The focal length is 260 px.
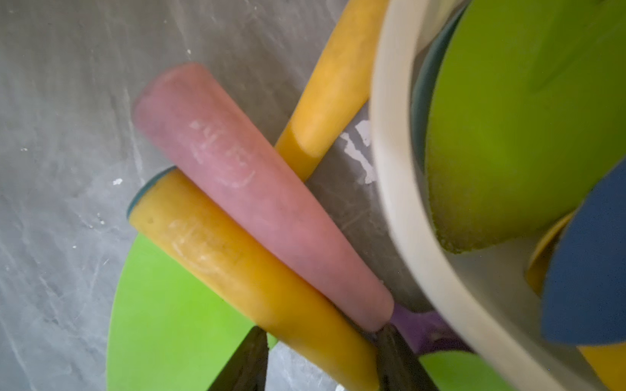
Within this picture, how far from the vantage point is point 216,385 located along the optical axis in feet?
0.22

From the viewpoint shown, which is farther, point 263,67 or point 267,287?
point 263,67

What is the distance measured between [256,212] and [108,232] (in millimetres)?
90

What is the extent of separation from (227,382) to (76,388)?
0.12 m

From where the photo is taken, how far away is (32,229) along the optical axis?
121 millimetres

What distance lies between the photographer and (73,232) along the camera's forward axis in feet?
0.39

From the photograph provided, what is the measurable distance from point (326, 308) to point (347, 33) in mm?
85

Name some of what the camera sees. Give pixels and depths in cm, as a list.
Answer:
- blue end cap [149,191]: 7.3 cm
- pink handle [254,184]: 7.1 cm

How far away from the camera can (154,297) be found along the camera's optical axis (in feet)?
0.37

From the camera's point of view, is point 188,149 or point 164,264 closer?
point 188,149

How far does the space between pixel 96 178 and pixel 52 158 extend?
0.02 metres

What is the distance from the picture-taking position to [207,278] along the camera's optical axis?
78 millimetres

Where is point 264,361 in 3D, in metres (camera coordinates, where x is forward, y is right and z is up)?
(0.090, -0.017, -0.054)

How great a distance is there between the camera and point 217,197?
7.2 cm

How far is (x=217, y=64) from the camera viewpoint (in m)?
0.11

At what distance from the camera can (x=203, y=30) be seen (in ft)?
0.35

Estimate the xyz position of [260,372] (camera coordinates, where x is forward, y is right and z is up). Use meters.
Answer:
(0.086, -0.017, -0.055)

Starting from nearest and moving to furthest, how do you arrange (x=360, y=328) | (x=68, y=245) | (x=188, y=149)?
(x=188, y=149), (x=360, y=328), (x=68, y=245)
